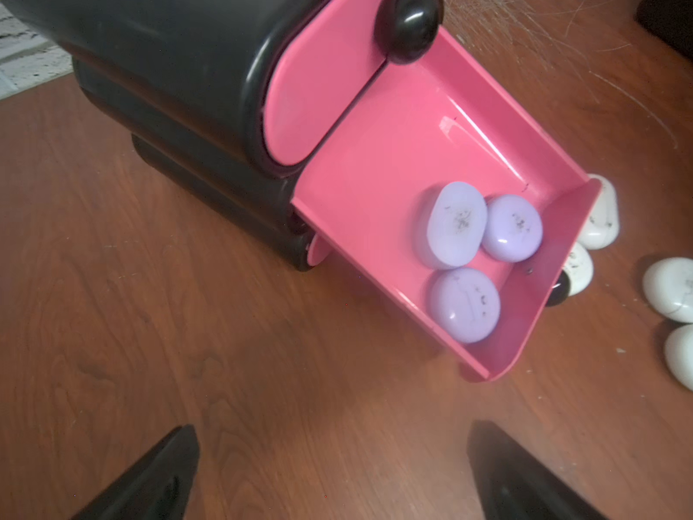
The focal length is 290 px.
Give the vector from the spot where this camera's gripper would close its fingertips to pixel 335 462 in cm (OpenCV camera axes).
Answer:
(-0.6, 8.8, 11.9)

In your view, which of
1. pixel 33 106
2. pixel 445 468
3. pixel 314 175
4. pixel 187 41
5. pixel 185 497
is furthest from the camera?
pixel 33 106

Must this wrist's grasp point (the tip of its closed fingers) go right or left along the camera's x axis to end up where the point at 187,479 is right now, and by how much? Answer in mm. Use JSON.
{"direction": "left", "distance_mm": 45}

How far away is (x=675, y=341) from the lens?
0.752ft

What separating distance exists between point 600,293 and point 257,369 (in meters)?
0.293

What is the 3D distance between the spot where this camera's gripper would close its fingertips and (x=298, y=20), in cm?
13.0

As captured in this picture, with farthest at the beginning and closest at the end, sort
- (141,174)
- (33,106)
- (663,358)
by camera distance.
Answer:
(33,106) > (141,174) > (663,358)

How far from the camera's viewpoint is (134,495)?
0.205 feet

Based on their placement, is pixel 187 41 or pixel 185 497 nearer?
pixel 185 497

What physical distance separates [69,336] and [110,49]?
235mm

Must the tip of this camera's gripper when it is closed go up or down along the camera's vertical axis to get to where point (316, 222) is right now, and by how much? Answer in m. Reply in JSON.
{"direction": "up", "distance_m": 0.072}

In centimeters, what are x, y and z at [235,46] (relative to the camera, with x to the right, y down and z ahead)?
(-4.0, -7.1, 10.3)

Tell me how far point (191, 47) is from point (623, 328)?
0.339m

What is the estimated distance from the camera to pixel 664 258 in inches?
10.31

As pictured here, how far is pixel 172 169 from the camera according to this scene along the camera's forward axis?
0.815ft

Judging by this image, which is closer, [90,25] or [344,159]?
[90,25]

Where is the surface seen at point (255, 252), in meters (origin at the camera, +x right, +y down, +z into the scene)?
(-0.086, -0.006, 0.271)

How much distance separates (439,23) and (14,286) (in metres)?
0.397

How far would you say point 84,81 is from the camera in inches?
7.81

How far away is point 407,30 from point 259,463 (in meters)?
0.269

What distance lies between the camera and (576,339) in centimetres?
24.1

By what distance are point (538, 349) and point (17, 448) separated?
0.420 m

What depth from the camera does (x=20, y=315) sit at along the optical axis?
0.253 meters

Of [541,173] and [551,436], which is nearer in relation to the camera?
[551,436]

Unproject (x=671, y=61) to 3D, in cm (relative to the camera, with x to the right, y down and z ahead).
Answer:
(35.9, -20.6, 34.2)

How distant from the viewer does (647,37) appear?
356 millimetres

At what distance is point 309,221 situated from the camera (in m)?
0.170
